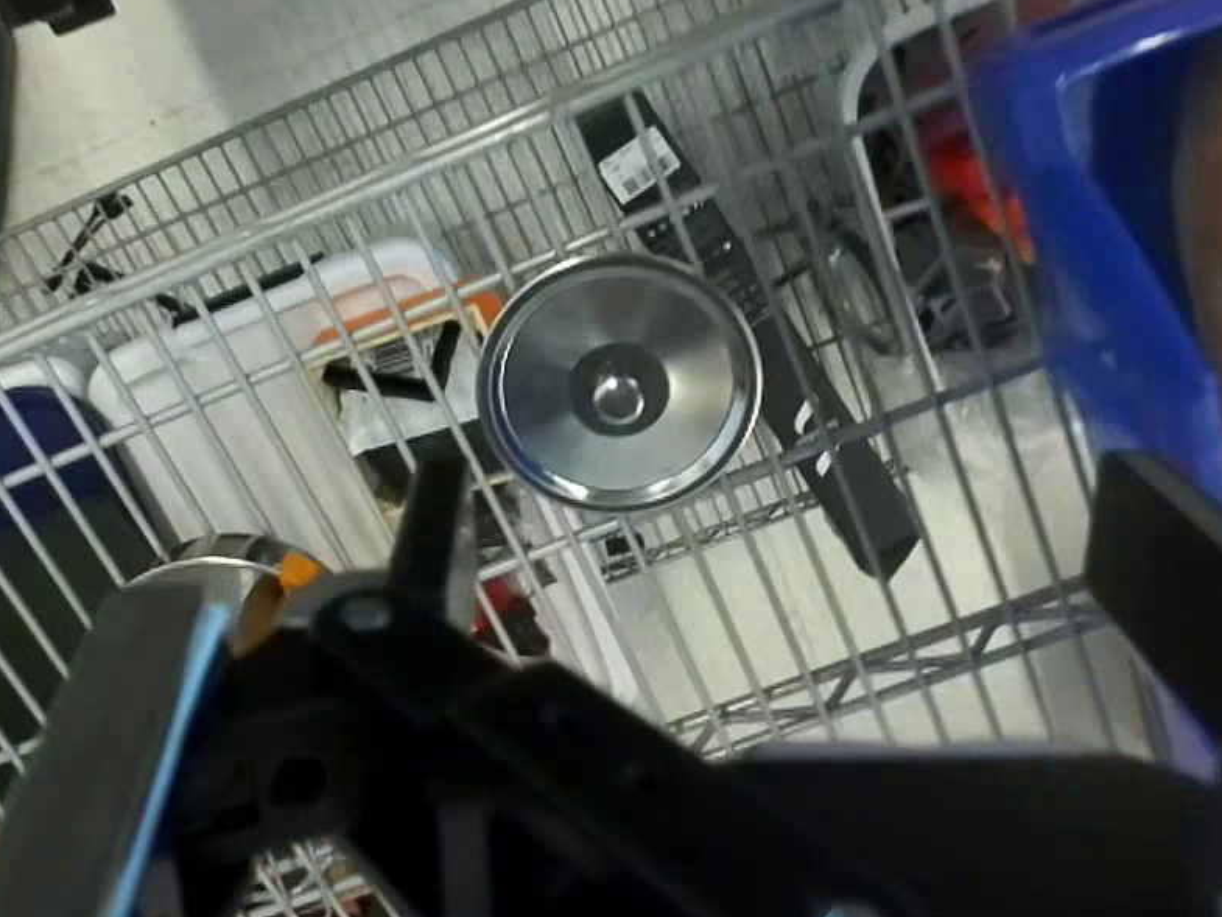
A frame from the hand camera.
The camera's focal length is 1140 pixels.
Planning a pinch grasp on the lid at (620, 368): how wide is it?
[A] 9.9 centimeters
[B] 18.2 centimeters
[A] 9.9 centimeters
